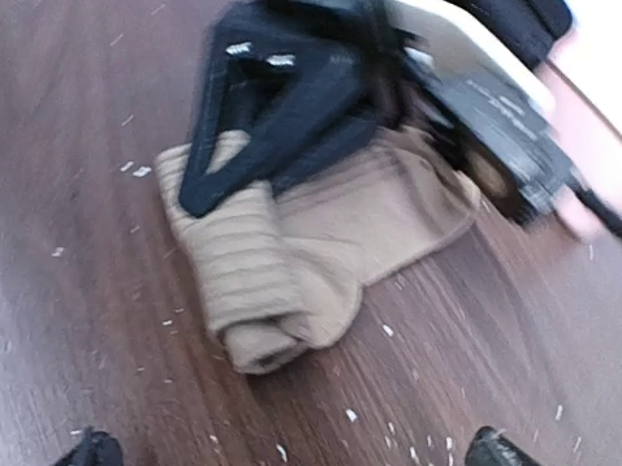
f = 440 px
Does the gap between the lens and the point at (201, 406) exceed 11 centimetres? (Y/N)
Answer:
Y
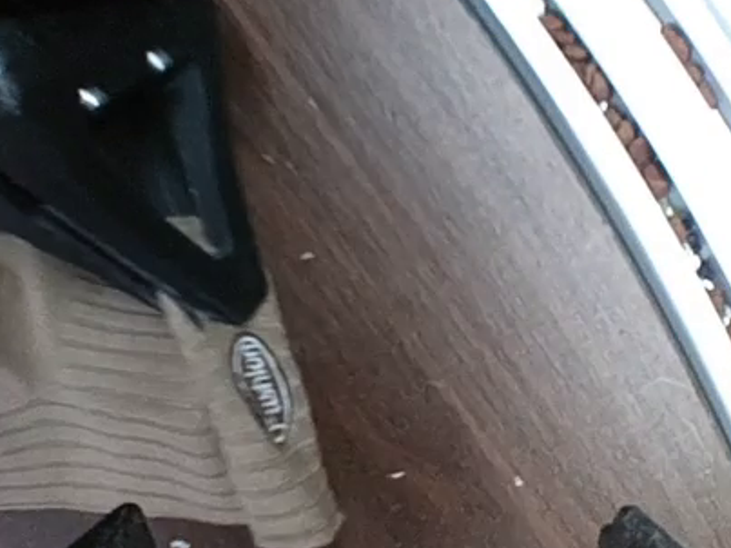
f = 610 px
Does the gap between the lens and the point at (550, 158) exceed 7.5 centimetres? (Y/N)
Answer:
Y
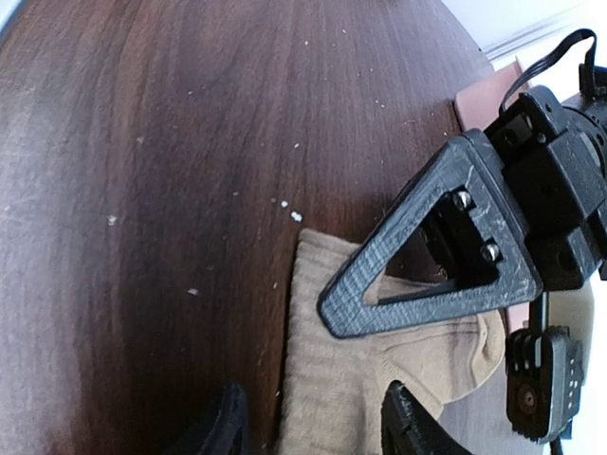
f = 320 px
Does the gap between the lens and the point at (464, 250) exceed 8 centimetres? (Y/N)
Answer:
Y
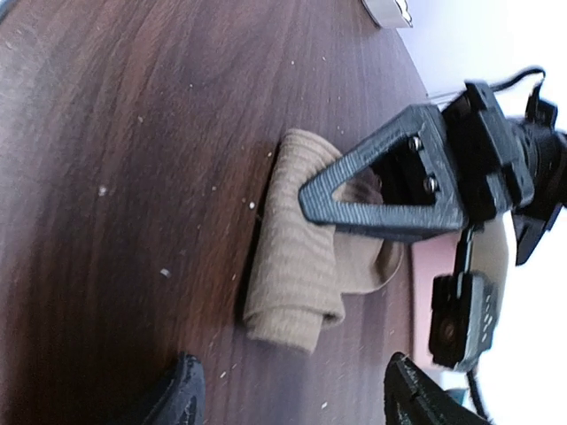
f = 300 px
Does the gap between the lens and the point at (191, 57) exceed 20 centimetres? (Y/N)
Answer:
N
